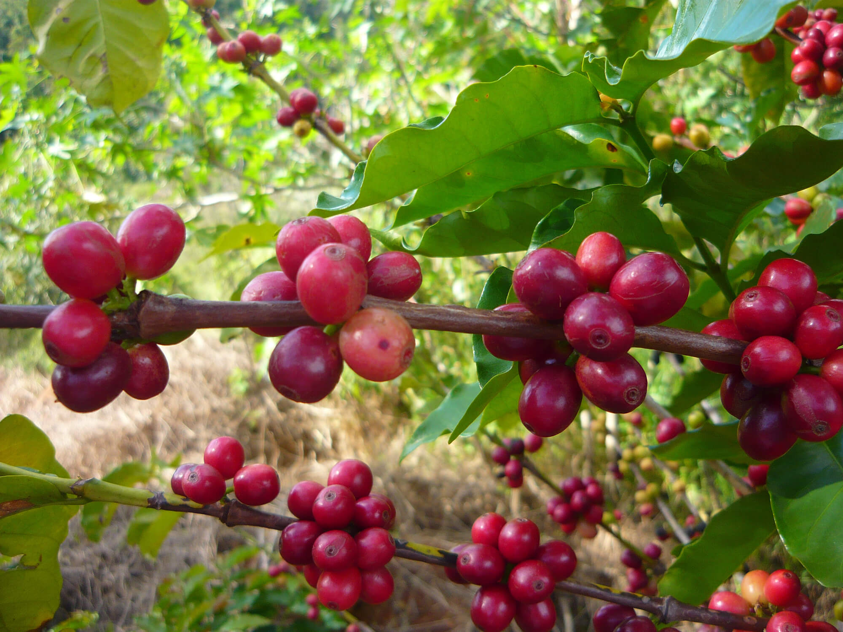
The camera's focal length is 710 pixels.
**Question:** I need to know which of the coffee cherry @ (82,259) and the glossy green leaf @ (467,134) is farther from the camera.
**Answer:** The glossy green leaf.

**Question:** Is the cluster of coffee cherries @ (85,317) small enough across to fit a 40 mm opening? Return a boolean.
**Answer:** True

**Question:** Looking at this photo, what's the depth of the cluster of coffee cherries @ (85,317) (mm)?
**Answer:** 117 mm.

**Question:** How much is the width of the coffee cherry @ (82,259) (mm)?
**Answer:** 15 mm.

